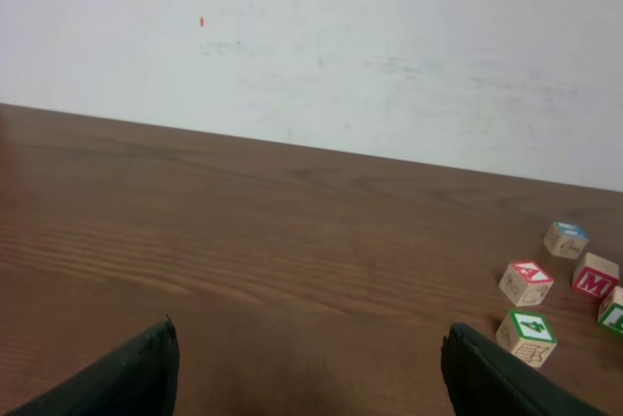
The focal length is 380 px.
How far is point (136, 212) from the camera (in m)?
0.413
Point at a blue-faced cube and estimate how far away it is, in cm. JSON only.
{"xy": [567, 238], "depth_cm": 42.0}
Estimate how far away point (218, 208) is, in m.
0.438
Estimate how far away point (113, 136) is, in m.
0.562
